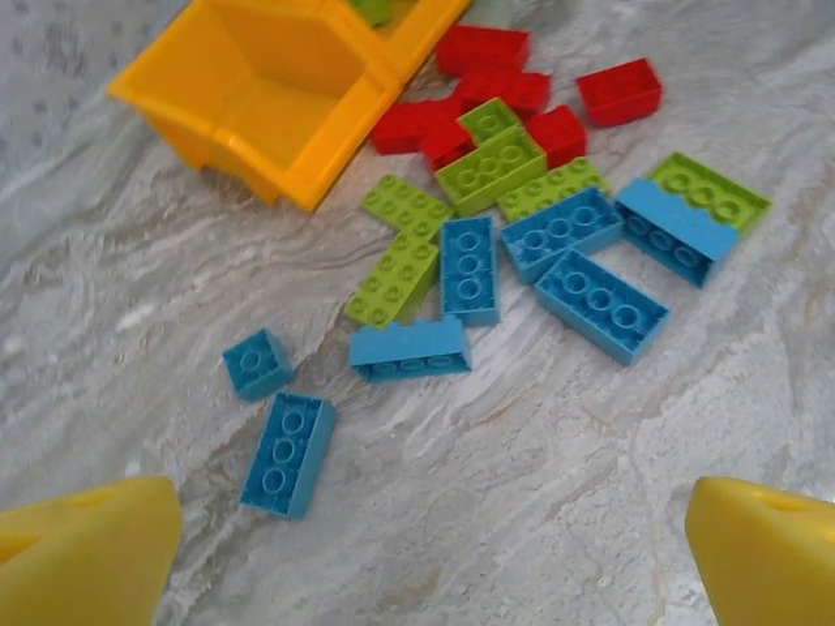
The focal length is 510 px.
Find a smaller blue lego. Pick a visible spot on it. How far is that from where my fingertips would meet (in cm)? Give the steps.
Where the fingertips would meet: at (431, 506), depth: about 9.3 cm
Smaller blue lego: at (467, 244), depth: about 31.4 cm
Forward = object depth - fingertip depth = 31.4 - 9.3 = 22.1 cm
Right of the fingertips: about 2.5 cm
Down from the fingertips: about -7.7 cm
Straight-line distance = sqrt(forward^2 + right^2 + down^2) = sqrt(22.1^2 + 2.5^2 + (-7.7)^2) = 23.5 cm
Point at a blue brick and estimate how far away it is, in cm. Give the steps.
Pixel: (619, 318)
Edge pixels: (550, 268), (651, 340)
Size in pixels = sqrt((651 - 550)^2 + (340 - 268)^2) = 124 px
Actual size: about 6.6 cm
Distance from the camera = focal length * actual size / size in pixels = 510 * 6.6 / 124 = 27.1 cm
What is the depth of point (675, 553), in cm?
23.3
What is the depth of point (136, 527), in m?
0.08
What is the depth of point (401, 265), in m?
0.32
